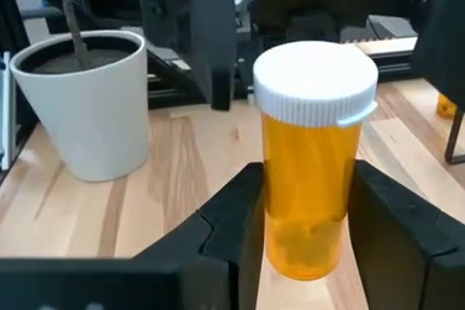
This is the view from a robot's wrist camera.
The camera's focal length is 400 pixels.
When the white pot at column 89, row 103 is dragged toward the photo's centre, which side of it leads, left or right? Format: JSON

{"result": "right"}

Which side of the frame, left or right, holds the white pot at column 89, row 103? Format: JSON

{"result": "left"}

